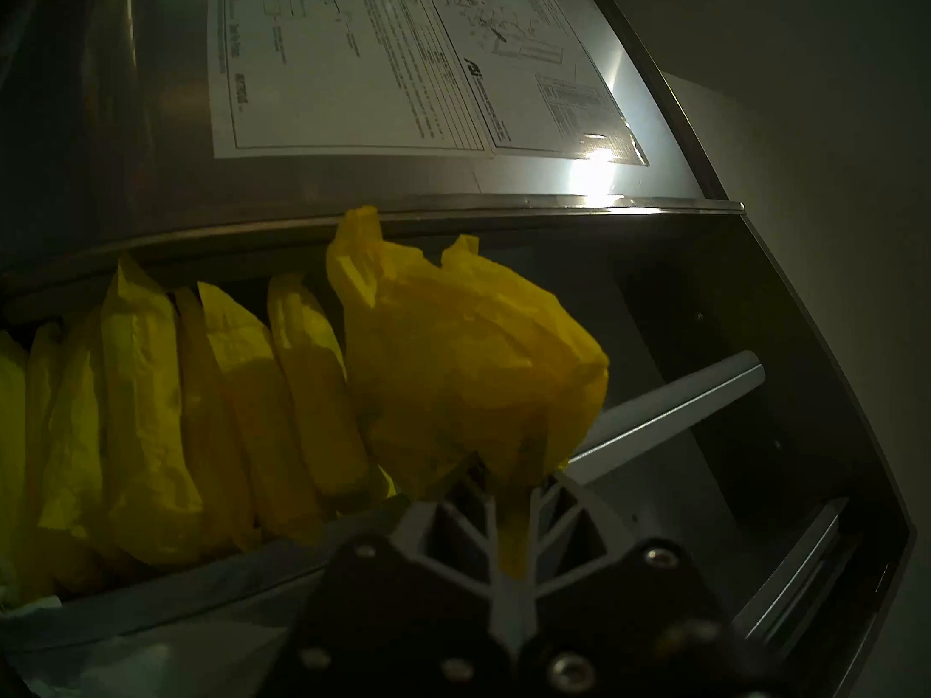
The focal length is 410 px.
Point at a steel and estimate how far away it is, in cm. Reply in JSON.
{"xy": [630, 429], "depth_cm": 19.5}
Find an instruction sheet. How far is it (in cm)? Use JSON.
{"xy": [365, 46], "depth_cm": 20.0}
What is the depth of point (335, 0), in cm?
20.0
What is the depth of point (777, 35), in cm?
103.0
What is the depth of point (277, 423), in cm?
12.5
